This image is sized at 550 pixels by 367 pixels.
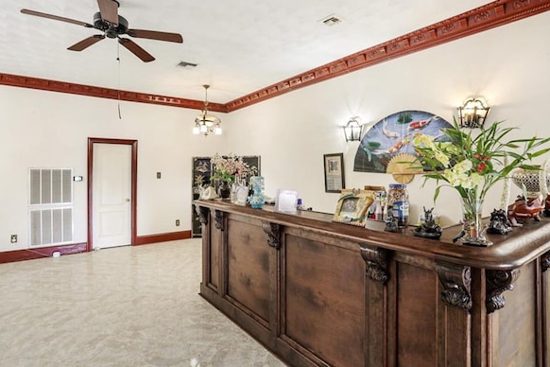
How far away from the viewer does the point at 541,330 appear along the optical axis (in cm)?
194

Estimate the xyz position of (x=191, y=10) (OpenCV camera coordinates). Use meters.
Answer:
(-0.81, -1.67, 3.03)

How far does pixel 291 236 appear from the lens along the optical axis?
2.41 m

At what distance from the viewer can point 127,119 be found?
20.0 feet

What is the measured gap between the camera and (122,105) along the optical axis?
601 centimetres

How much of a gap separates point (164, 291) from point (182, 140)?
3707 millimetres

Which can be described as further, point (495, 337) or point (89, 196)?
point (89, 196)

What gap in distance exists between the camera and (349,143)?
4.47 m

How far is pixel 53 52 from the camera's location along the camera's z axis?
4.04m

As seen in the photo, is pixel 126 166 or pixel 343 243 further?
pixel 126 166

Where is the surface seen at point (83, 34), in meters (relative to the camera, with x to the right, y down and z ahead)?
(-2.18, -1.70, 3.54)

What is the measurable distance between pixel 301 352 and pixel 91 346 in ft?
5.89

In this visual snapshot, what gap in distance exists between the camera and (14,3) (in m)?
2.85

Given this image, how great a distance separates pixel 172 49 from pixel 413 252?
3.79 metres

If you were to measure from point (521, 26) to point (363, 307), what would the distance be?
2938 mm

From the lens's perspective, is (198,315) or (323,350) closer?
(323,350)

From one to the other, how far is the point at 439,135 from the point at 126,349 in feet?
11.9

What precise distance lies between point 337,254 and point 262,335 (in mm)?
1180

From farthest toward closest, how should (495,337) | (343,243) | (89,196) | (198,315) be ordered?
1. (89,196)
2. (198,315)
3. (343,243)
4. (495,337)

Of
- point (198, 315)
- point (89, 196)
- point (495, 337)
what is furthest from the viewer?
point (89, 196)

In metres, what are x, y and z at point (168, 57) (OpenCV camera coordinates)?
(-1.45, -1.72, 4.27)

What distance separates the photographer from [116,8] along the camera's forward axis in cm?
252

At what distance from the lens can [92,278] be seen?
4333mm
